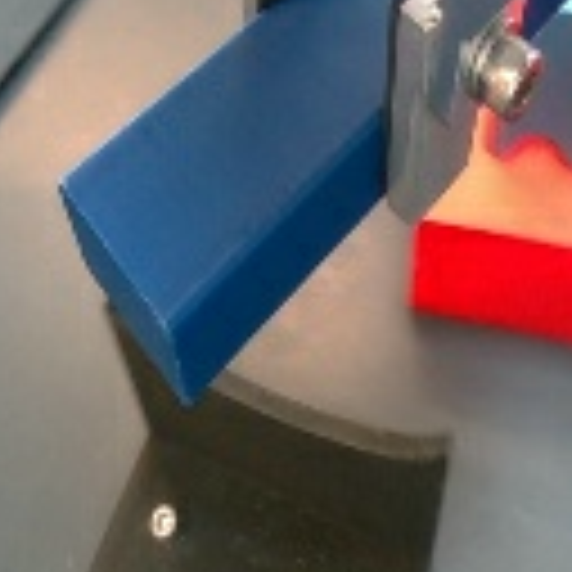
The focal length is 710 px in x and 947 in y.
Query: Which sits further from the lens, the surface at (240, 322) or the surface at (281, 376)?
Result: The more distant is the surface at (281, 376).
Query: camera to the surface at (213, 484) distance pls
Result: I'd estimate 28.1 cm.
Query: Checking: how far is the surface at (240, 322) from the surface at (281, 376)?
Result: I get 19.3 cm.
